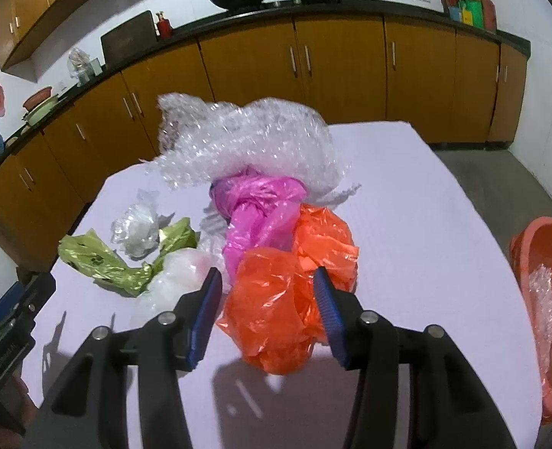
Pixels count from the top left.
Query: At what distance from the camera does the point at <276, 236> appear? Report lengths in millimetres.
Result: 167 millimetres
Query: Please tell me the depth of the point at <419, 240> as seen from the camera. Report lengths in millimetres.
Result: 184 millimetres
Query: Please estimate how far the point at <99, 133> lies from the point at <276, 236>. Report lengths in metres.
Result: 1.286 metres
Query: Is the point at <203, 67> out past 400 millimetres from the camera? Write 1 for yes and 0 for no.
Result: 1
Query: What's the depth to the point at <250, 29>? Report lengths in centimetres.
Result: 66.1 centimetres
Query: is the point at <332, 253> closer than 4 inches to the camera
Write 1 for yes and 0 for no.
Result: 0
